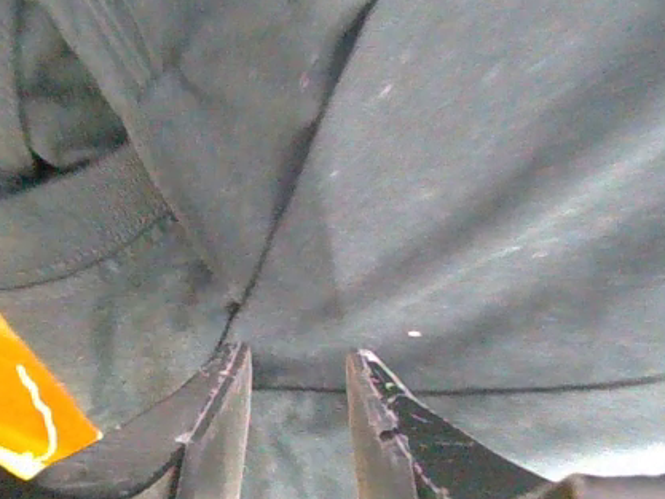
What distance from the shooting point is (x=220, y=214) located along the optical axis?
0.506ft

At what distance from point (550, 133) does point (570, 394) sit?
85 mm

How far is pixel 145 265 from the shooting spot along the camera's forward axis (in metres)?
0.159

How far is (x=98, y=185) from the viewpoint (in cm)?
14.7

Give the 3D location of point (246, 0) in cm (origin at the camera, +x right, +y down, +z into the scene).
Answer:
(-1.8, -5.3, 13.4)

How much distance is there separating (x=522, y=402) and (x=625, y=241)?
58 millimetres

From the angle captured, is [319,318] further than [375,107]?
Yes

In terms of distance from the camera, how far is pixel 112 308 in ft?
0.530

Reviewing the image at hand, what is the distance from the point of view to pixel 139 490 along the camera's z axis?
0.062 meters

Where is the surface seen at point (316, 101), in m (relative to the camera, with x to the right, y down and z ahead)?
(-0.004, -0.034, 0.146)

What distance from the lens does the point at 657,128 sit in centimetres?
15.4

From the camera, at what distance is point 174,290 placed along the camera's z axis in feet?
0.536

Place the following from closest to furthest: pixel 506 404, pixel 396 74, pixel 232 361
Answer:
1. pixel 232 361
2. pixel 396 74
3. pixel 506 404

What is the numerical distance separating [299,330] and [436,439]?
8.7 cm

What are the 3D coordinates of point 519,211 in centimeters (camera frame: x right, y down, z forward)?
(4.8, -1.0, 16.3)

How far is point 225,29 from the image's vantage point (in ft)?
0.449

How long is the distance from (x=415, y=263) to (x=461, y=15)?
6.2cm

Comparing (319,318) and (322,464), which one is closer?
(319,318)

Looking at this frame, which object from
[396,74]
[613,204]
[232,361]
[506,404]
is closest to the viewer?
[232,361]

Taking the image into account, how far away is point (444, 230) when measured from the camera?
0.166 m

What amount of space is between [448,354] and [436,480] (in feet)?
0.379

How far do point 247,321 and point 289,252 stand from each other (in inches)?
0.88
